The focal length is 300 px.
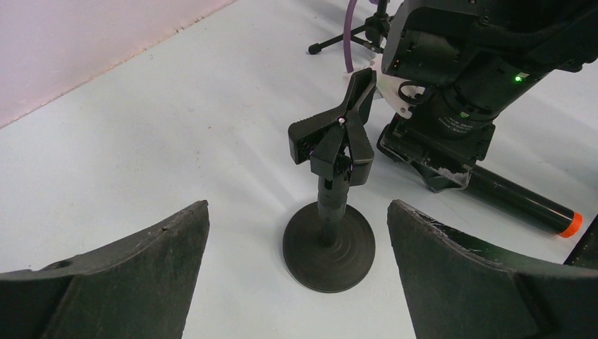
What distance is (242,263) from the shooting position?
1.186ft

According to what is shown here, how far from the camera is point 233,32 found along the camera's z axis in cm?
58.6

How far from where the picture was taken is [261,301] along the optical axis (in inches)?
13.36

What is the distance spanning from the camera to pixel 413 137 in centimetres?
31.9

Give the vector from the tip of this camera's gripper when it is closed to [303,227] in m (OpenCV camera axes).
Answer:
(0.005, 0.050, 0.217)

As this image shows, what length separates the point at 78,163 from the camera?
0.449 m

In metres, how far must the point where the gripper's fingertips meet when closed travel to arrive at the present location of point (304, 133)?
0.048

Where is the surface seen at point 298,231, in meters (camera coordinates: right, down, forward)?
(-0.003, 0.073, 0.364)

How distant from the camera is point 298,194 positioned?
1.323ft

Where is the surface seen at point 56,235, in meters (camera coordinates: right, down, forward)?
(-0.320, 0.086, 0.393)

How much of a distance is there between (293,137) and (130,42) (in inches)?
21.90

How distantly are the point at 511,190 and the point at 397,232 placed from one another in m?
0.291

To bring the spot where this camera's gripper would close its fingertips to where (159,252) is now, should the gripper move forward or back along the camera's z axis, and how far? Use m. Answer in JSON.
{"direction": "back", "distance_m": 0.052}

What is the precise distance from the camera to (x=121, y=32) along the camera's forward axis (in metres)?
0.551

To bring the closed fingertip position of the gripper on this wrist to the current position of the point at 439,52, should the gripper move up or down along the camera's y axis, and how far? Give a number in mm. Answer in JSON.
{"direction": "up", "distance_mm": 104}

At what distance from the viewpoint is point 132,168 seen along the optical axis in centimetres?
44.0

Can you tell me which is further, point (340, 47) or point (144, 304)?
point (340, 47)

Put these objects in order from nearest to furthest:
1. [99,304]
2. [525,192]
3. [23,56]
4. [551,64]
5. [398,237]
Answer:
[99,304], [398,237], [551,64], [525,192], [23,56]

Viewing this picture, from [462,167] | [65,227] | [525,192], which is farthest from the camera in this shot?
[65,227]

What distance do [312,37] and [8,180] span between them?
53.6 centimetres

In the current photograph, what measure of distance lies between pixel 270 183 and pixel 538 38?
0.313 metres

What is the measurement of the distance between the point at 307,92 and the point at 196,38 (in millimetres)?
263

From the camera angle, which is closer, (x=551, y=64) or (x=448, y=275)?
(x=448, y=275)

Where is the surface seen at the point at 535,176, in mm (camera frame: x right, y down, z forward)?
(309, 8, 396)

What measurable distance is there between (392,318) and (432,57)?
0.859 feet

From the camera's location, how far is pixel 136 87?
0.525 meters

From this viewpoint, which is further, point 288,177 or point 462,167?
point 288,177
